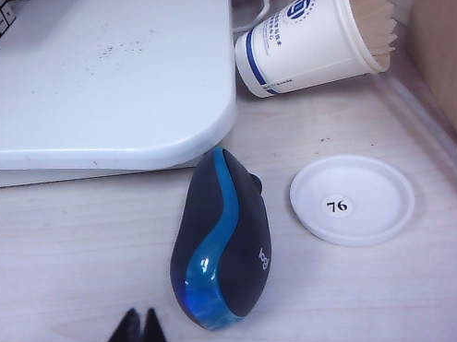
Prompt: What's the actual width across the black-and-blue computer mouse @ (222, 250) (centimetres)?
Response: 4.8 centimetres

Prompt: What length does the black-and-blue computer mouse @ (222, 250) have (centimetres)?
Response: 8.6 centimetres

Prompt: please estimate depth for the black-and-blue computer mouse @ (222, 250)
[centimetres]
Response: 19.5 centimetres

